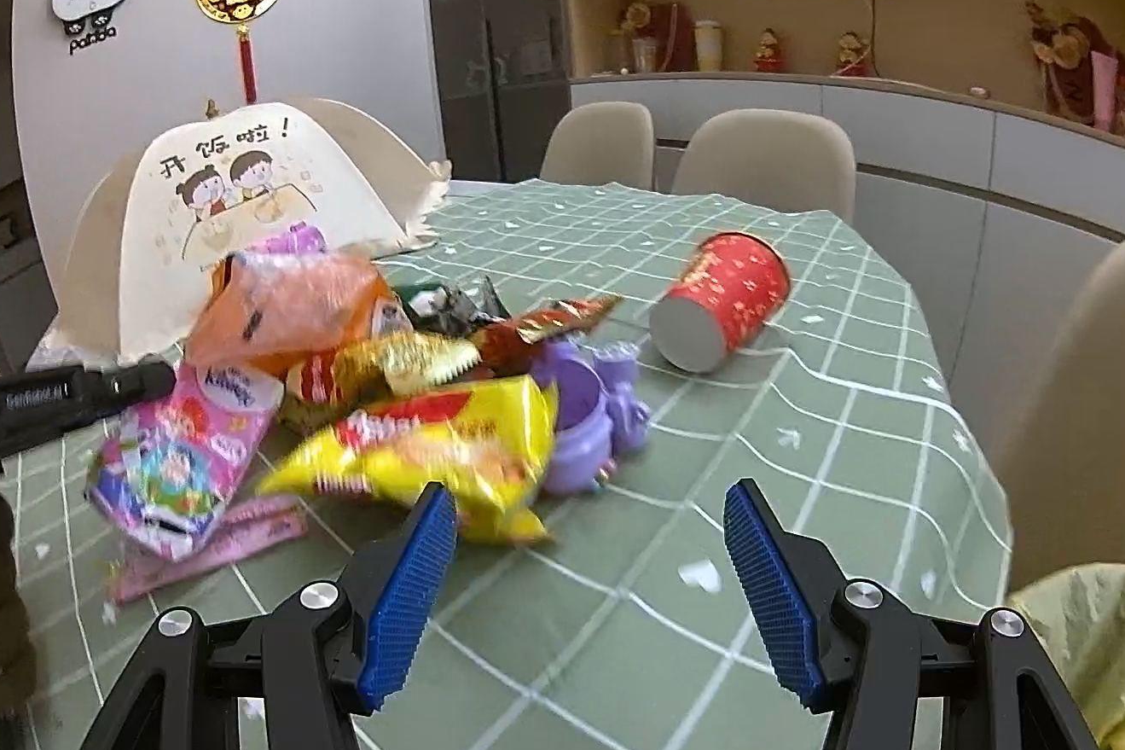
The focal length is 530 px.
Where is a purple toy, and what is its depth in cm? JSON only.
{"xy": [600, 419], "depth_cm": 21.8}
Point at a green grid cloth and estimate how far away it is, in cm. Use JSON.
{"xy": [590, 727], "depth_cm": 13.3}
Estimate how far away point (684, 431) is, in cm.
26.1
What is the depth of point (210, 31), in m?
1.29
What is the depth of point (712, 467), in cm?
23.5
